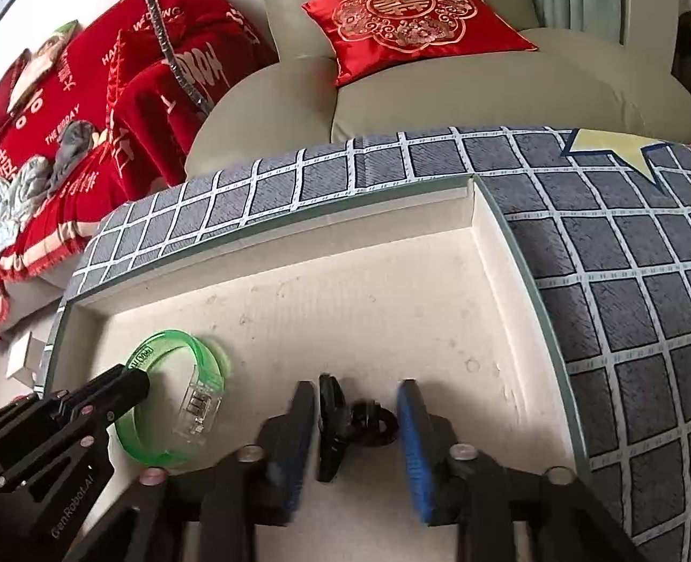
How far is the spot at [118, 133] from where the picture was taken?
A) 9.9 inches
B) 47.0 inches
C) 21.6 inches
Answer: C)
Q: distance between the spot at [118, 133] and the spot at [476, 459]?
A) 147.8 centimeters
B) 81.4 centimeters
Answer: B)
